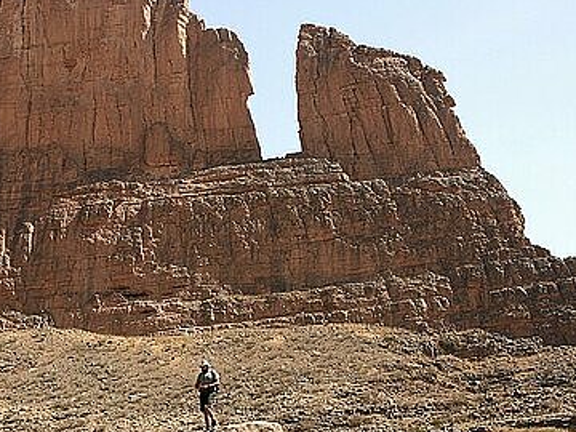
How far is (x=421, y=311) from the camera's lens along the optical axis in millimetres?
69486

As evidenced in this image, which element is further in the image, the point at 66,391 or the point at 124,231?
the point at 124,231

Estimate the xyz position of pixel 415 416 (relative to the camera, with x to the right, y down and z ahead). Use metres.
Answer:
(4.79, 7.57, 49.72)

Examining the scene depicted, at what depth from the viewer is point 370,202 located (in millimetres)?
75693

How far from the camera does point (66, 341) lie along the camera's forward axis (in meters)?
66.6

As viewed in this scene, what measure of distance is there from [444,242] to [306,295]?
8.64m

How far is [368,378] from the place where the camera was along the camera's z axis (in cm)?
5848

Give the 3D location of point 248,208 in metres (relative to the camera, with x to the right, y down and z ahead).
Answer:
(-2.27, -0.42, 75.67)

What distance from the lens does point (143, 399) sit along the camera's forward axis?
56.7m

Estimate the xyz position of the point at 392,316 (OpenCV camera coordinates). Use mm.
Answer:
(5510, 5266, 69352)

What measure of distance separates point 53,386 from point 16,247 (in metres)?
16.7

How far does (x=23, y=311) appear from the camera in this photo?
71932 mm

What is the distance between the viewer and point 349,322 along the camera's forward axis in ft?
227

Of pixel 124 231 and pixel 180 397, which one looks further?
pixel 124 231

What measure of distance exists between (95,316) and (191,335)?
235 inches

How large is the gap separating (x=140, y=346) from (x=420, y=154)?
23.3 m

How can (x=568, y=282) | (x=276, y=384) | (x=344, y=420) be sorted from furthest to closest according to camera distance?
1. (x=568, y=282)
2. (x=276, y=384)
3. (x=344, y=420)

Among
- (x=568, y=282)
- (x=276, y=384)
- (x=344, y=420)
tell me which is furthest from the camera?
(x=568, y=282)

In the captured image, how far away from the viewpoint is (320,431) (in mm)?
46386

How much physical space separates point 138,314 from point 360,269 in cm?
1255

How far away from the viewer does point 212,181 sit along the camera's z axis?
256 feet

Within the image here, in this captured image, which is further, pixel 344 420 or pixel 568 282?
pixel 568 282

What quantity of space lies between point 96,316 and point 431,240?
19133 mm
